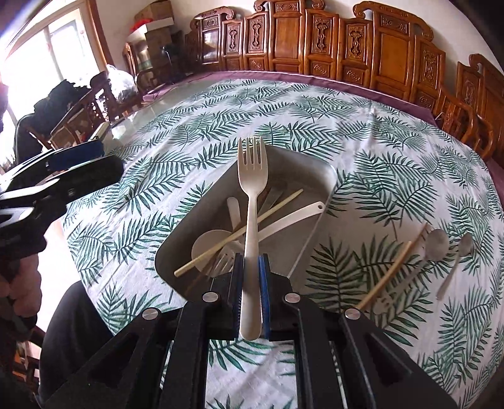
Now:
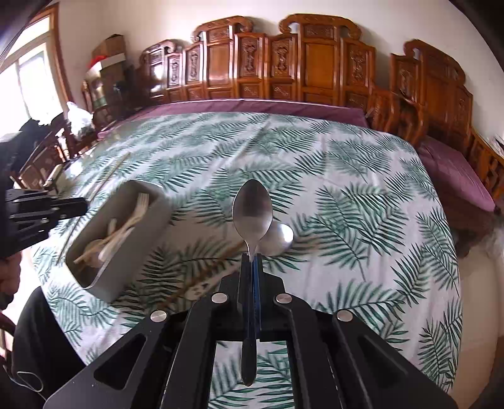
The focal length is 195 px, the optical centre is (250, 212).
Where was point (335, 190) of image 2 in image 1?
[456, 200]
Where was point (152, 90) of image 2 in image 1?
[204, 57]
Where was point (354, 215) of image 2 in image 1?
[470, 227]
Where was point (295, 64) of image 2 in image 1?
[369, 51]
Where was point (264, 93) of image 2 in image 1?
[335, 74]
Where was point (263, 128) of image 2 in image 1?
[374, 114]
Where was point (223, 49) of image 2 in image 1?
[291, 22]
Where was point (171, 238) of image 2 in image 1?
[338, 233]
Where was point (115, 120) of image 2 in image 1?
[162, 83]
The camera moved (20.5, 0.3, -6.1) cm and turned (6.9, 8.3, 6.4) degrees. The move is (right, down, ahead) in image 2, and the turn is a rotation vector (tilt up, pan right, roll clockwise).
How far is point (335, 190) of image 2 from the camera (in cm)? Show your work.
In image 1: (456, 200)
Lens distortion: too large to triangulate
Estimated depth: about 33.2 cm
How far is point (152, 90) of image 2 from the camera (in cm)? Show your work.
In image 1: (204, 57)
Lens distortion: too large to triangulate
Estimated depth: about 143.8 cm
